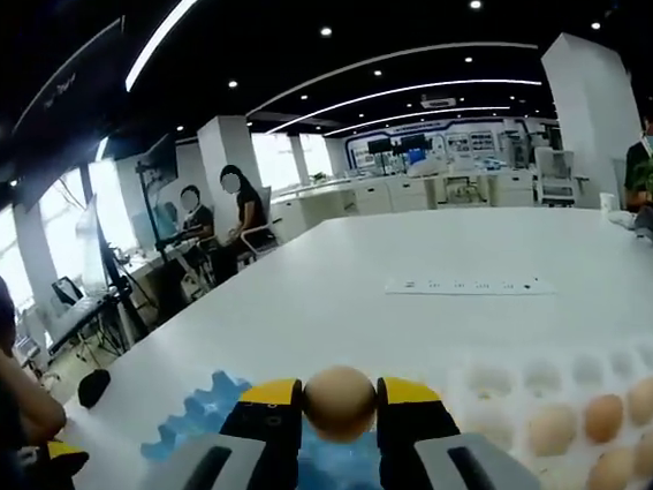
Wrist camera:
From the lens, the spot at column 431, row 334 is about 0.27 metres away.
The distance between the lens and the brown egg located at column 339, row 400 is 0.09 metres.
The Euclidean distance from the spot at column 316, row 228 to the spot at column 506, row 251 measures 0.72 metres.
